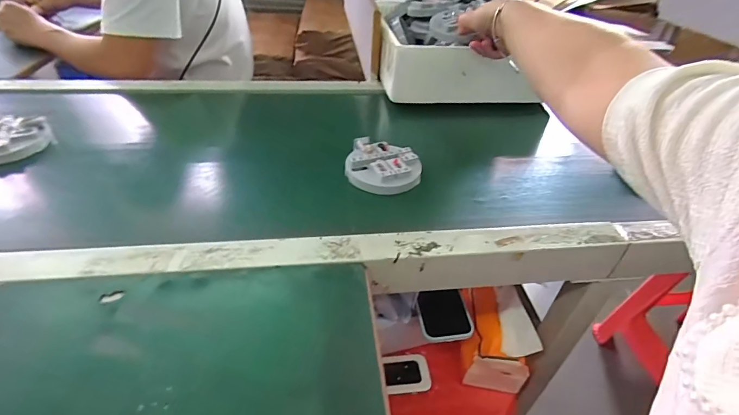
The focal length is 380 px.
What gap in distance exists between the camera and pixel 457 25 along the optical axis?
2.174 ft

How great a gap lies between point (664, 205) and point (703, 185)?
0.04 meters

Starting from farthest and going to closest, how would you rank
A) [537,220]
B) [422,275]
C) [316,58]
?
[316,58]
[537,220]
[422,275]

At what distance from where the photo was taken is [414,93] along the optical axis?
2.225 feet

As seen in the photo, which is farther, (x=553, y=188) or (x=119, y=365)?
(x=553, y=188)

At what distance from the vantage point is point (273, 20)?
7.020 ft

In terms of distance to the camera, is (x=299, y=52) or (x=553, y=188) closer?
(x=553, y=188)

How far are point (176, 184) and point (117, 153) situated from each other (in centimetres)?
18.2

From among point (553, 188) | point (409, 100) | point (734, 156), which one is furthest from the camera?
point (409, 100)

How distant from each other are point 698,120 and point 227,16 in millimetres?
886

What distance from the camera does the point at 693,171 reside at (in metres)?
0.26

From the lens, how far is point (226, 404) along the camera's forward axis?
29.5cm

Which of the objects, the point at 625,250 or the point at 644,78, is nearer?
the point at 644,78

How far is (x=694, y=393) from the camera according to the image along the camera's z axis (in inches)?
7.56

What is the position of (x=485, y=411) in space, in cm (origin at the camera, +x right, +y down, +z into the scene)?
(17.6, 31.0, 58.5)

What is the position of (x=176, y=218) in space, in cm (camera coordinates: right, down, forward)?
(-66.9, 3.9, 133.5)

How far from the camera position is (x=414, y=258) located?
0.42m

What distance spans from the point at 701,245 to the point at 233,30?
935 millimetres

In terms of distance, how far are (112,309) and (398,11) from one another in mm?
810

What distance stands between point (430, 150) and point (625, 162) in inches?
18.74

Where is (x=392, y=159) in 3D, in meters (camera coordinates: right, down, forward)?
(0.032, -0.067, 0.539)

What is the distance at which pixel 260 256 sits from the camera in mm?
403

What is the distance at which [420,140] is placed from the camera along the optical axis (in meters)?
0.77
